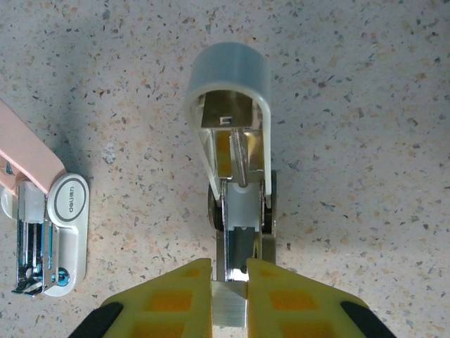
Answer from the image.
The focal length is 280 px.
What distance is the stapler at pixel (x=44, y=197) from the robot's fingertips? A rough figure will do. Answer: approx 4 in
